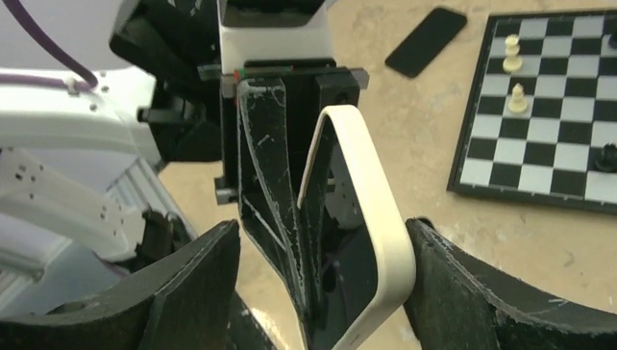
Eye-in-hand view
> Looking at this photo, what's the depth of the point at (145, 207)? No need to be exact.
0.79m
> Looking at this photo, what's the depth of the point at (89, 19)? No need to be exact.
0.68m
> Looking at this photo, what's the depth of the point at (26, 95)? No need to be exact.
0.32m
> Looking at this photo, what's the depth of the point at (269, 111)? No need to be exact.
0.20m
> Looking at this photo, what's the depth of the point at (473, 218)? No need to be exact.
0.53m
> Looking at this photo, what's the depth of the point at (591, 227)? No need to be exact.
0.47m
